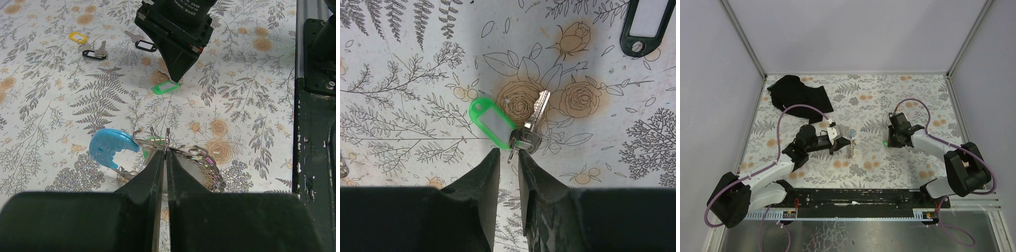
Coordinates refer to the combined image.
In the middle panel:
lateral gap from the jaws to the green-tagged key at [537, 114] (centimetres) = right: 2.1
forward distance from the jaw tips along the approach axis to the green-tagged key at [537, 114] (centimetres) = 2.2
